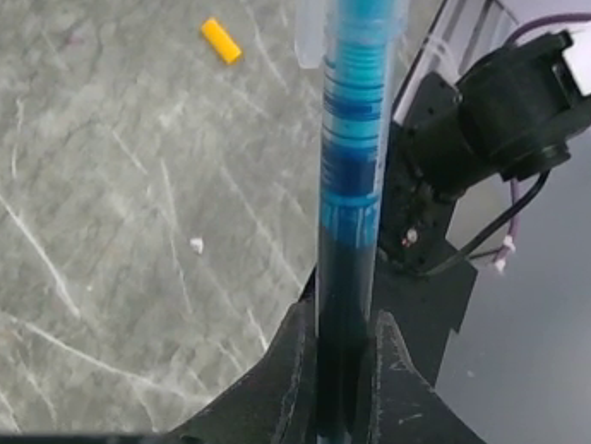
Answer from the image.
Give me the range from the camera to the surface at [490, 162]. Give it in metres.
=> about 0.468 m
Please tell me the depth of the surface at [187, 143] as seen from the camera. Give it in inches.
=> about 16.8 in
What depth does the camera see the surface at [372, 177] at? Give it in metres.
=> about 0.101 m
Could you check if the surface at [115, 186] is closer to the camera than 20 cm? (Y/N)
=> N
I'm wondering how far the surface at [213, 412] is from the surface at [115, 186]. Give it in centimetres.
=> about 31.5 cm
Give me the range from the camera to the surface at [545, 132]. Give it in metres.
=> about 0.417 m
